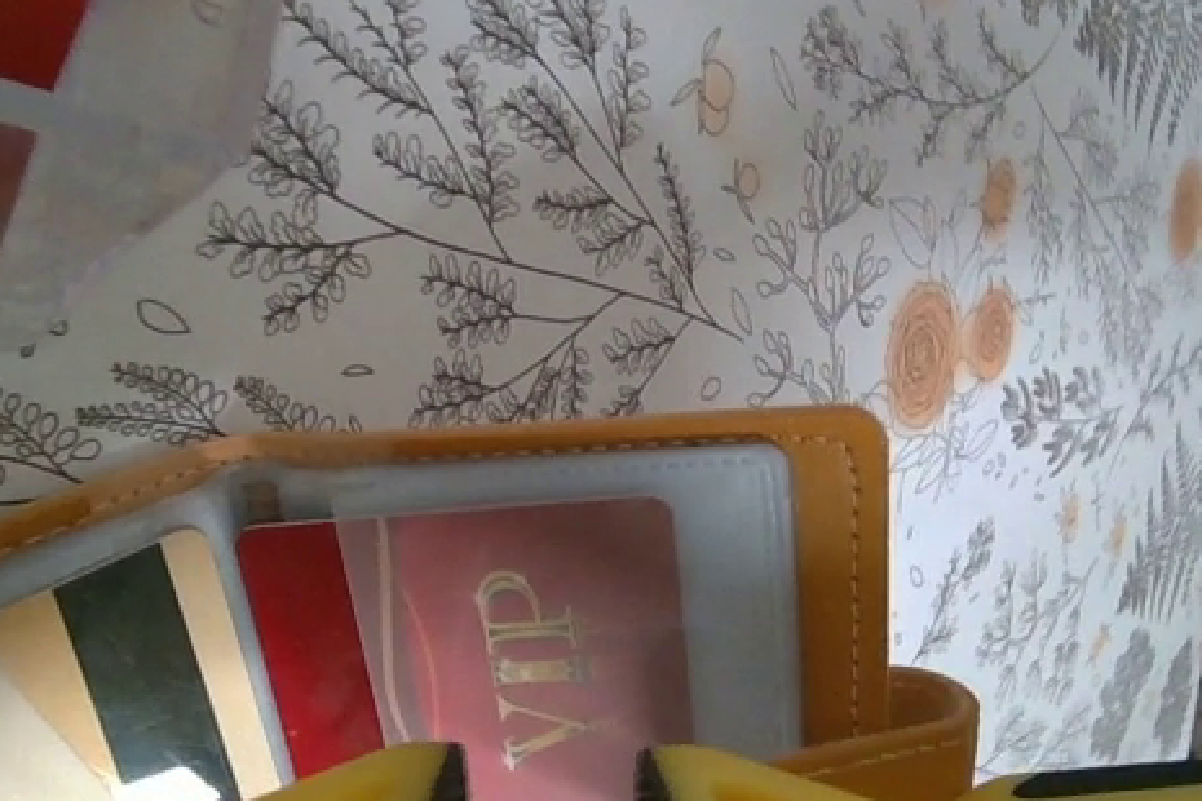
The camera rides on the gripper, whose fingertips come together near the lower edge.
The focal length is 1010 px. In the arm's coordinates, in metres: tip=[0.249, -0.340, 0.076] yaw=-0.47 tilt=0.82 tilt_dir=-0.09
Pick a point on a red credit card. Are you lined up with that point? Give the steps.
Red credit card: at (531, 636)
Going straight down, the gripper lands at: (303, 656)
Error right in the picture ≈ 0.019 m
Error up in the picture ≈ 0.003 m
Picture right, in the arm's axes = (cos(yaw), sin(yaw)) = (cos(-0.47), sin(-0.47)) = (0.892, -0.453)
Picture up, in the arm's axes = (-sin(yaw), cos(yaw)) = (0.453, 0.892)
Move = error right × picture right + error up × picture up = 0.019 × (0.892, -0.453) + 0.003 × (0.453, 0.892) = (0.018, -0.006) m
New position = tip + move = (0.249, -0.340) + (0.018, -0.006) = (0.267, -0.346) m
Distance to move = √(0.018² + (-0.006)²) = 0.019 m
Lined up (within 0.02 m)? 0.019 < 0.02, so yes
